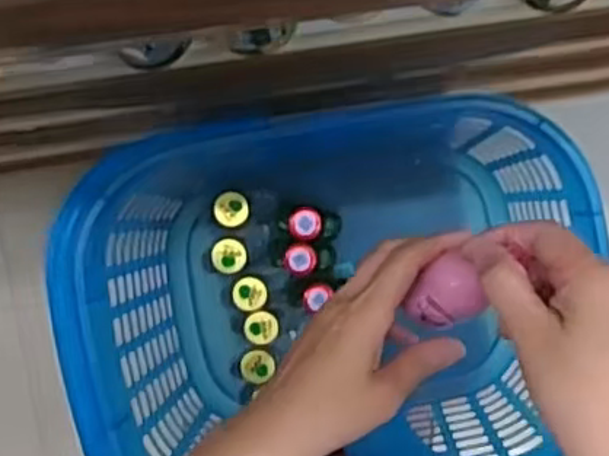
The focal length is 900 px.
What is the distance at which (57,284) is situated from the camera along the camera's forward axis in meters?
0.649

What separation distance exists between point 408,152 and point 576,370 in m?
0.494

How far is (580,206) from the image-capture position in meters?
0.653

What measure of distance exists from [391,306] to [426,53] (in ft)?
1.357

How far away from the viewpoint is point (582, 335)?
397 mm

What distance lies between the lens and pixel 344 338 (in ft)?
1.552

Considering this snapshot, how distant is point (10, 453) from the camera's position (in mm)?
2078

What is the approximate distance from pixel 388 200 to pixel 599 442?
1.648ft

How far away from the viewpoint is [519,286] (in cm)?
41.2

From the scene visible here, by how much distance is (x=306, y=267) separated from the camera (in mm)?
761

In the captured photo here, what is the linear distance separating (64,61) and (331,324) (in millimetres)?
279

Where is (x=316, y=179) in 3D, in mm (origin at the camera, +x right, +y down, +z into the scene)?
(12, -44, 853)

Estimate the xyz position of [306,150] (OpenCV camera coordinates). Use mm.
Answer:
(3, -70, 840)

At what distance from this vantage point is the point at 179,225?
0.884m

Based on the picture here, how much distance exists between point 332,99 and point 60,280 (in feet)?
1.105

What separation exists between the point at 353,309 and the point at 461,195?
1.437 ft

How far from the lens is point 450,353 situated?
19.95 inches

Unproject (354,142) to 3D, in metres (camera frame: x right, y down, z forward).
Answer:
(0.048, -0.080, 0.854)
